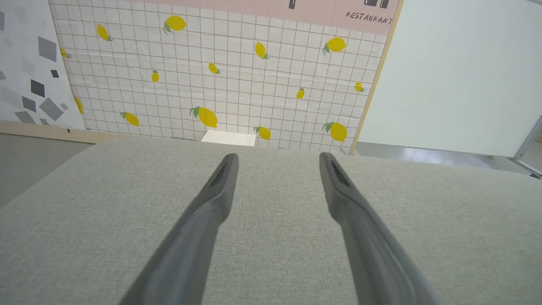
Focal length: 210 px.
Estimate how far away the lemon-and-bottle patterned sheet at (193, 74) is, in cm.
85.6
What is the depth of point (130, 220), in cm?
24.3
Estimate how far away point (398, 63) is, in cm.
94.1
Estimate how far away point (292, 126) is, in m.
0.941
